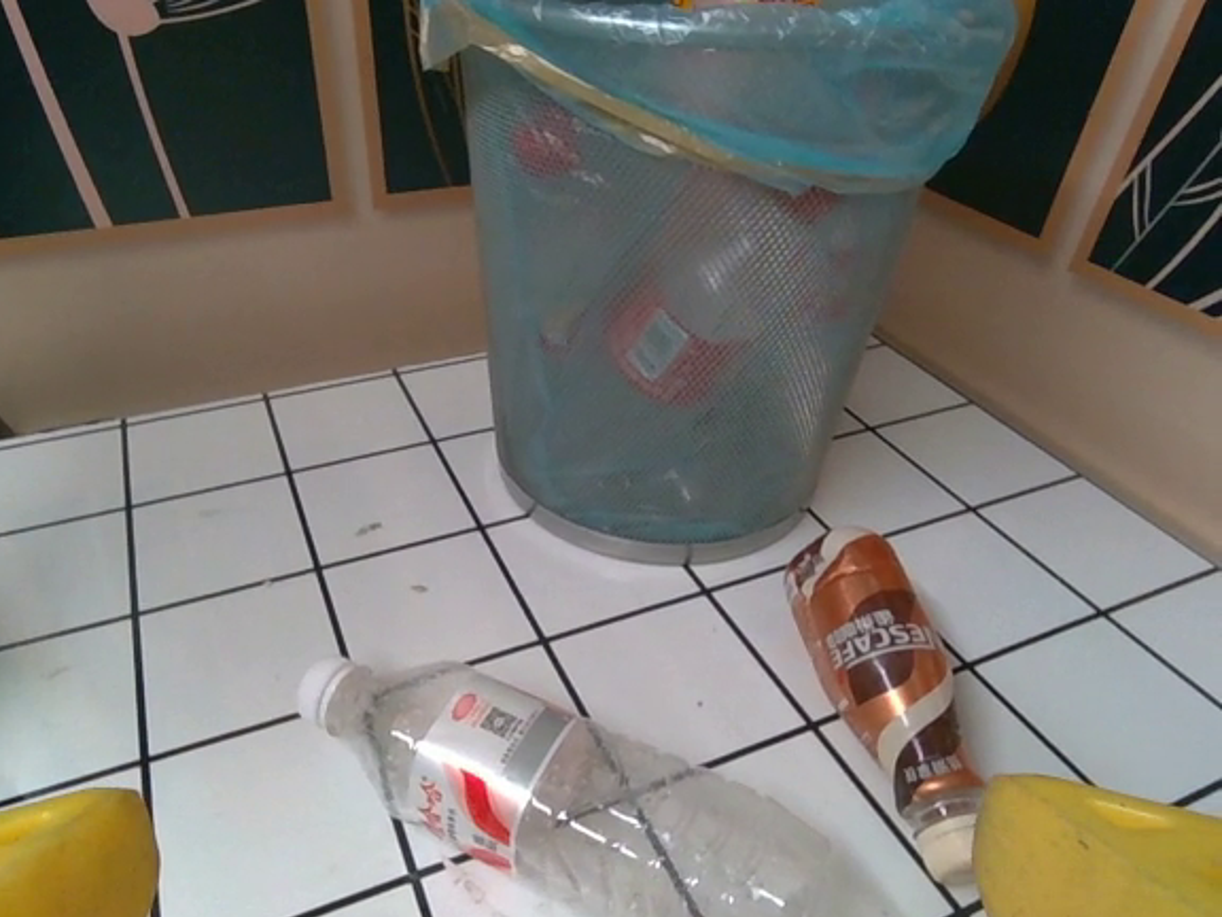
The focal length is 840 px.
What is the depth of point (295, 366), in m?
0.711
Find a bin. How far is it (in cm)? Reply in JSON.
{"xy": [686, 274], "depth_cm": 35.3}
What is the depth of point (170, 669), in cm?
42.6
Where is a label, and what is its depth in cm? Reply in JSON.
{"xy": [484, 754], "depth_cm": 31.8}
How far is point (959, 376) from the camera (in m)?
0.694
